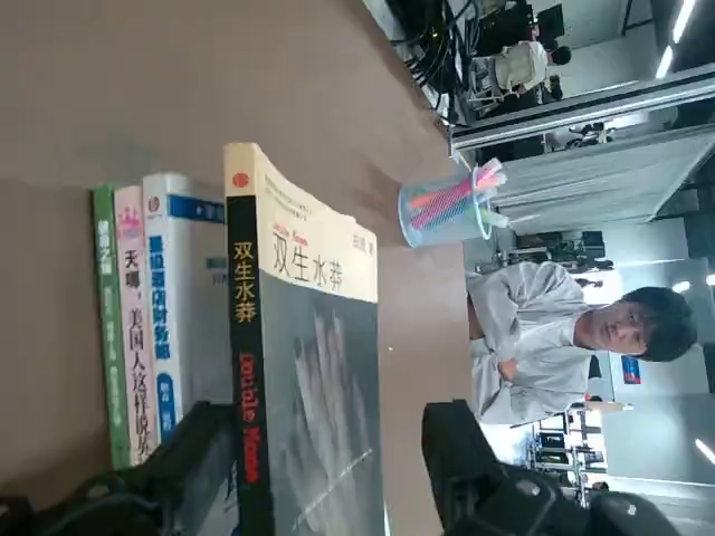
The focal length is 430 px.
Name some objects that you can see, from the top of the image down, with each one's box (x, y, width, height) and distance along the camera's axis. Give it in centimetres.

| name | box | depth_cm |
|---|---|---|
| black computer monitor | [536, 4, 29, 35] | 515.4 |
| blue mesh pen holder | [398, 168, 94, 80] | 51.2 |
| white book | [143, 173, 89, 268] | 17.5 |
| green book | [93, 185, 38, 284] | 18.4 |
| pink book | [114, 186, 44, 280] | 17.5 |

